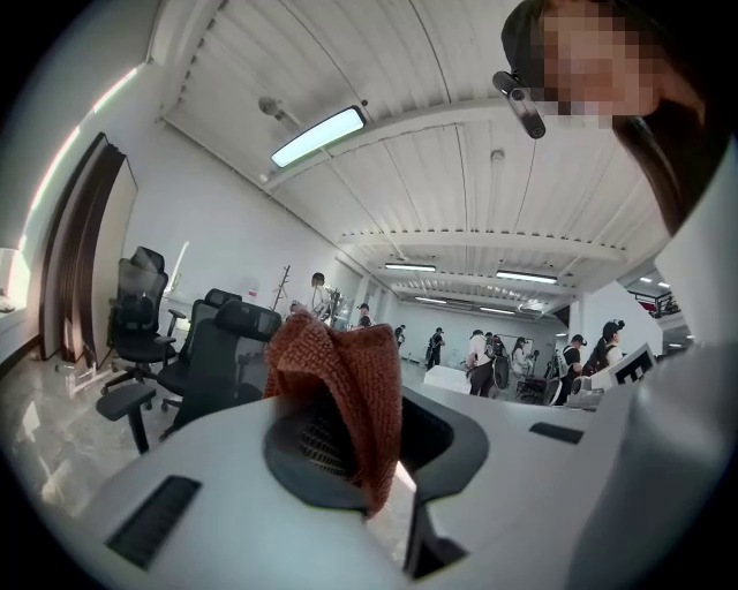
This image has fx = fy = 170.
Q: Depth of the chair located at <220, 352> from the viewer? Roughly is fine.
A: It's roughly 68 cm from the lens.
Q: What is the depth value of the point at <453, 156>? Roughly is fine.
A: I'd estimate 146 cm.
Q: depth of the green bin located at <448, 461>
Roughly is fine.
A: I can't spot any green bin.
